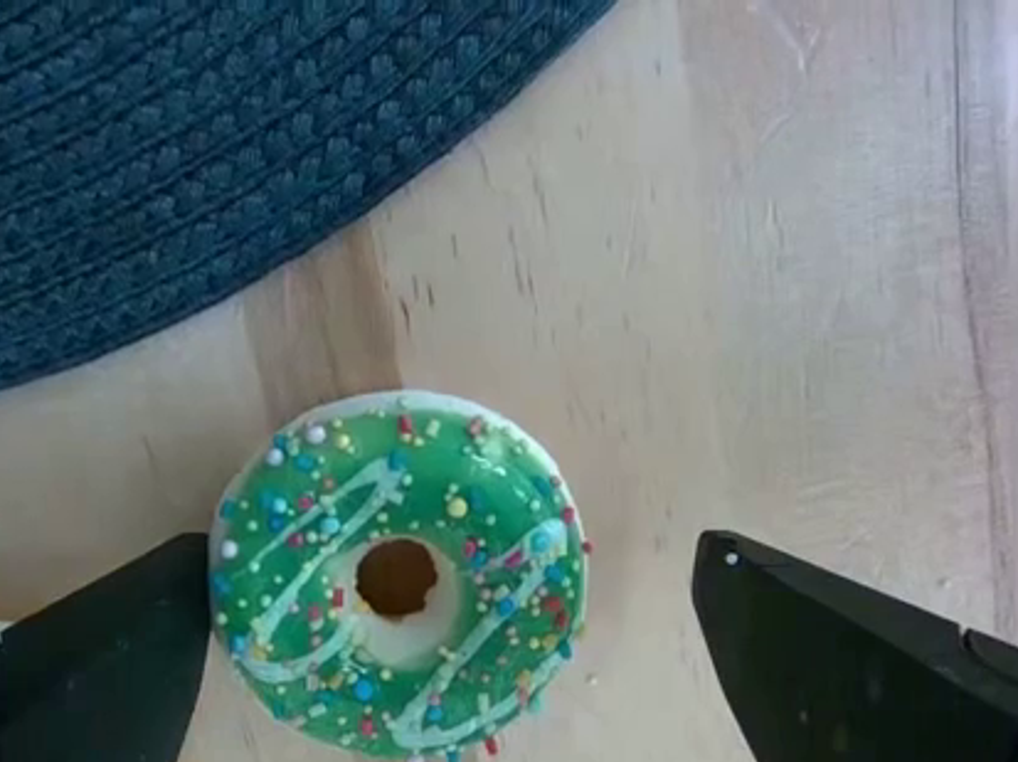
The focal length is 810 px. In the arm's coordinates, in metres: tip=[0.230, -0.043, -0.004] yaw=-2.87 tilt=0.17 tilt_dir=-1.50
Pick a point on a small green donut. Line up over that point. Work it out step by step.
Small green donut: at (400, 575)
Spot straight below the gripper: (476, 580)
Error right in the picture ≈ -0.010 m
Error up in the picture ≈ 0.001 m
Picture right, in the arm's axes = (cos(yaw), sin(yaw)) = (cos(-2.87), sin(-2.87)) = (-0.963, -0.268)
Picture up, in the arm's axes = (-sin(yaw), cos(yaw)) = (0.268, -0.963)
Move = error right × picture right + error up × picture up = -0.010 × (-0.963, -0.268) + 0.001 × (0.268, -0.963) = (0.010, 0.002) m
New position = tip + move = (0.230, -0.043) + (0.010, 0.002) = (0.240, -0.041) m
Distance to move = √(0.010² + 0.002²) = 0.010 m
Lined up already (within 0.02 m)? 0.010 < 0.02, so yes
